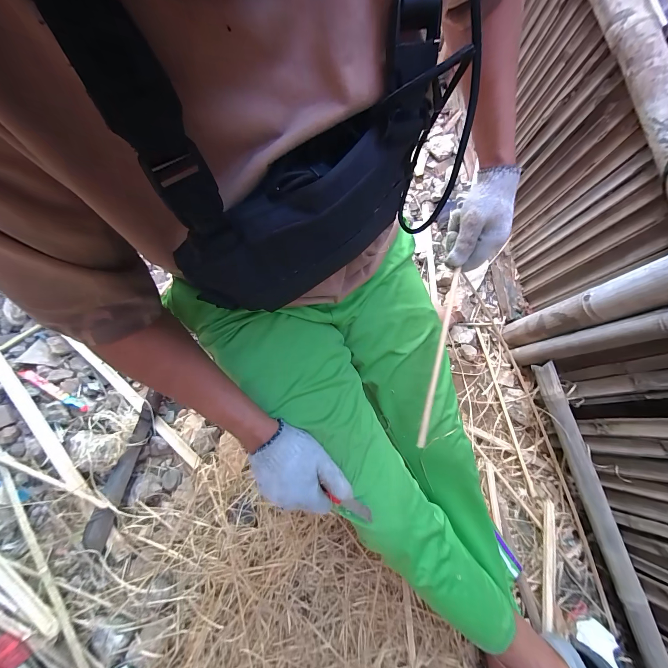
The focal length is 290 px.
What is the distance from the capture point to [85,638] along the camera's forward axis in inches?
21.69

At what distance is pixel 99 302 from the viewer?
270mm

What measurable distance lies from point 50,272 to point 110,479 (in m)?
0.58

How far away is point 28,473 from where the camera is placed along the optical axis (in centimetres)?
61.9

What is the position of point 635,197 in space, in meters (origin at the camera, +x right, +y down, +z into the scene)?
(0.582, -0.264, 0.554)

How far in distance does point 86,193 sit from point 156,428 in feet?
1.99

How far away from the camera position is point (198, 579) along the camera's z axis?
0.57 meters

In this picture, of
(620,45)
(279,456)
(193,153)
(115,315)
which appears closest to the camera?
(193,153)

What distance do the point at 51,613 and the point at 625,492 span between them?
117.6cm

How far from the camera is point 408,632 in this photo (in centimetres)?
56.2

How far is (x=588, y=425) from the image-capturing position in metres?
0.66

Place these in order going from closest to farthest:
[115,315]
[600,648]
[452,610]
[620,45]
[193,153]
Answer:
[193,153] → [115,315] → [452,610] → [620,45] → [600,648]

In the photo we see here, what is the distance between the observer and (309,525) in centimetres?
59.7

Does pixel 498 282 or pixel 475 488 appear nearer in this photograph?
pixel 475 488

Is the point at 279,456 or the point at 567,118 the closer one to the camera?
the point at 279,456

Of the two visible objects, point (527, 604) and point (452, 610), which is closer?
point (452, 610)

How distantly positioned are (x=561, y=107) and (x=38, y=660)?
1605 mm

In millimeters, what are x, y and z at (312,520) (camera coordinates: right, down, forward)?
(-44, 388, 598)

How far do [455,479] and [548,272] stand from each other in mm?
592

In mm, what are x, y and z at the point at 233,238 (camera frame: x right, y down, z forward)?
(-73, -69, 208)

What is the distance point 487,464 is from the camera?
0.70 m

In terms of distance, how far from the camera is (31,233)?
0.654ft

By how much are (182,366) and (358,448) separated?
0.26m
